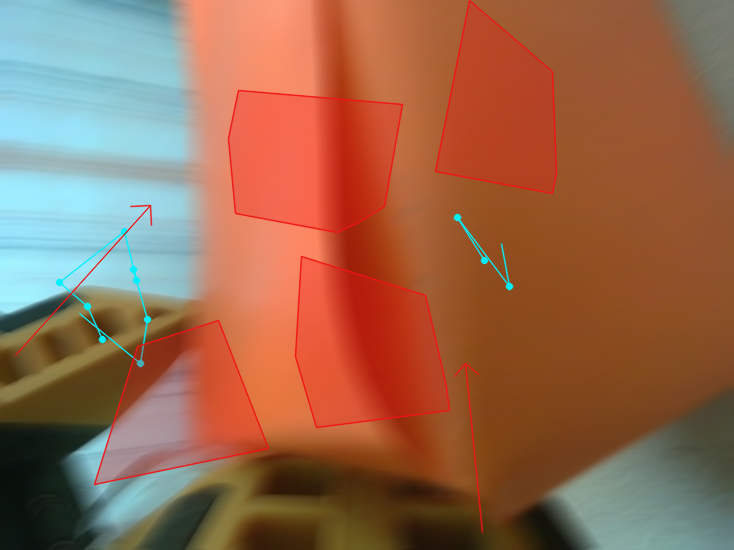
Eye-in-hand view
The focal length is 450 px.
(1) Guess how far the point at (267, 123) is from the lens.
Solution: It's 6.7 centimetres away.
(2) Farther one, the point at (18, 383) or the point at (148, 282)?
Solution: The point at (148, 282) is further.
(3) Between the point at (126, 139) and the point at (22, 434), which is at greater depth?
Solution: the point at (126, 139)
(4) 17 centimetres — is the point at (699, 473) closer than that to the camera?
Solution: Yes
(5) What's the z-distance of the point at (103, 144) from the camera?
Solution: Roughly 61.8 centimetres.
